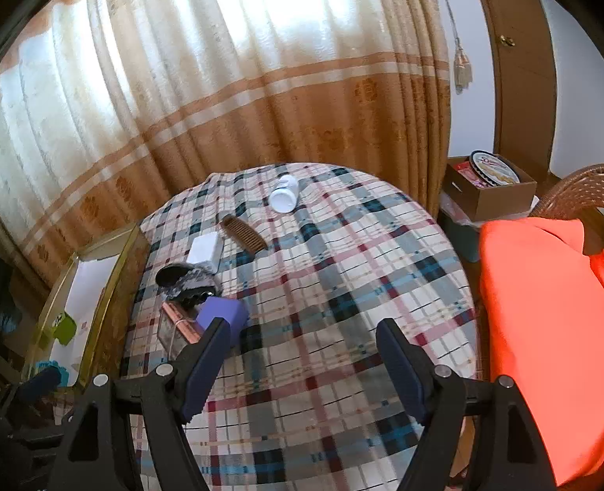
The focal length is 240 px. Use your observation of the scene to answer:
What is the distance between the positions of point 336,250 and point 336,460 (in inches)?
7.15

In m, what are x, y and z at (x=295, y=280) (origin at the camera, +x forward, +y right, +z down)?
(0.222, -0.006, 0.032)

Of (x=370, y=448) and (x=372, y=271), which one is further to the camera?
(x=372, y=271)

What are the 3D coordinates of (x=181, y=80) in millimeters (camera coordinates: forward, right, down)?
(431, -290, -407)

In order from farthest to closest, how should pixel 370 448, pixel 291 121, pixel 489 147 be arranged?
pixel 489 147 → pixel 291 121 → pixel 370 448

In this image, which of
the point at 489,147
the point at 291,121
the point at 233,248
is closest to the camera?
the point at 233,248

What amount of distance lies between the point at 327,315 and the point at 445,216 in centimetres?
88.5

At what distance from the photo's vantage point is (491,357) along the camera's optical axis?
0.236 metres

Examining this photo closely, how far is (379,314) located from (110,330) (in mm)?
273

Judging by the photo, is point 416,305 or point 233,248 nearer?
point 416,305

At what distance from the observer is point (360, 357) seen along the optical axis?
0.148 metres

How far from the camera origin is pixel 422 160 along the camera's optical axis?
684mm

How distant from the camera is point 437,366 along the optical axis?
0.070 metres

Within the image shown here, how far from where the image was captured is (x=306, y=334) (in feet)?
0.579

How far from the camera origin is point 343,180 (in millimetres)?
326

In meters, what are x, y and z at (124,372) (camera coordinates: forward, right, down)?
(0.179, -0.192, 0.134)

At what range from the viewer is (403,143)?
642 mm

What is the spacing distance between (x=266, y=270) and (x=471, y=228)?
0.843 metres

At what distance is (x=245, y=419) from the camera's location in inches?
5.23

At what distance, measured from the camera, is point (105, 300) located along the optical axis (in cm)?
20.0

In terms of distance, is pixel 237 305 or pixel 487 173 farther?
pixel 487 173

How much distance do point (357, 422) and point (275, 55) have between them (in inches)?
26.38

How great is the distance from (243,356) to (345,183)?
25.0 centimetres
